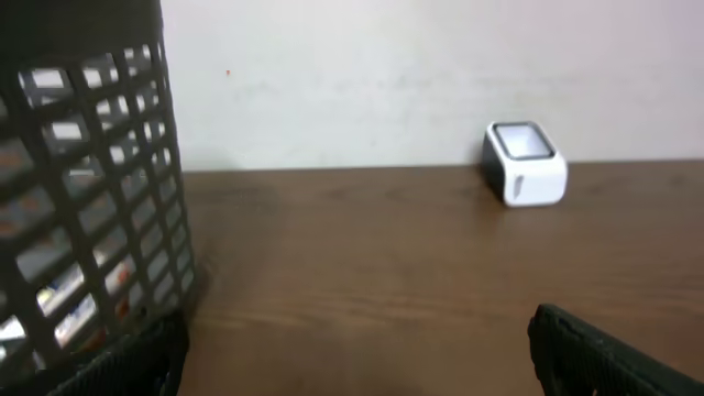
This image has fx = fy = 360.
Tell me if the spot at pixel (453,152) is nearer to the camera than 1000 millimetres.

yes

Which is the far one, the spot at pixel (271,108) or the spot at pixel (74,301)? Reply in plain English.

the spot at pixel (271,108)

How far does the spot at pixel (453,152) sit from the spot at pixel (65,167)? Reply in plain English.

Around 558 millimetres, point to point.

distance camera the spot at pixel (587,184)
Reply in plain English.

Looks like 558 millimetres.

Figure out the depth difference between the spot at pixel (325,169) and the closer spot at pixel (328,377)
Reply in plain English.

By about 346 millimetres.

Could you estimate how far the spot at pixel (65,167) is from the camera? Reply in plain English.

That's 170 millimetres.

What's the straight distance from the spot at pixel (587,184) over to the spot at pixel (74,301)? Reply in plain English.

Straight line: 640 millimetres.

